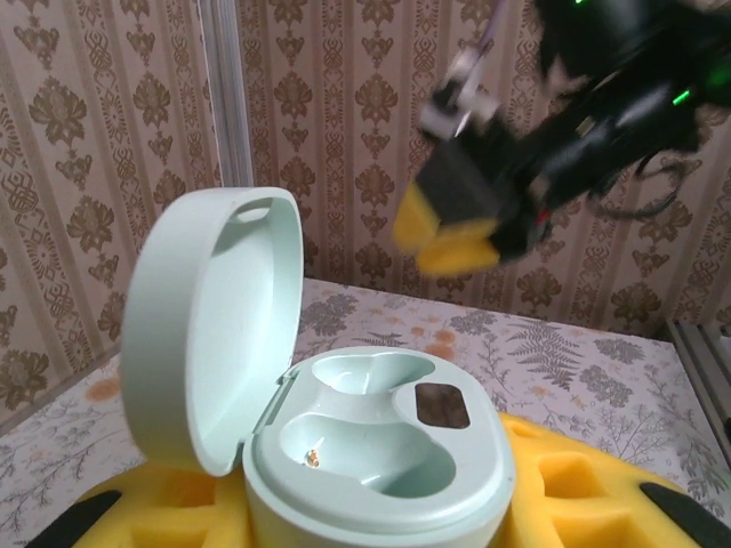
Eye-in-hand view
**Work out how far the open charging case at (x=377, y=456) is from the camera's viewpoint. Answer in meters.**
0.066 m

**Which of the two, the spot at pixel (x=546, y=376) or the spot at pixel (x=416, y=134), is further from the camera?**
the spot at pixel (x=416, y=134)

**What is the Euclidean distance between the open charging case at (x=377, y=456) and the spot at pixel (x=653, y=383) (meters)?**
0.596 m

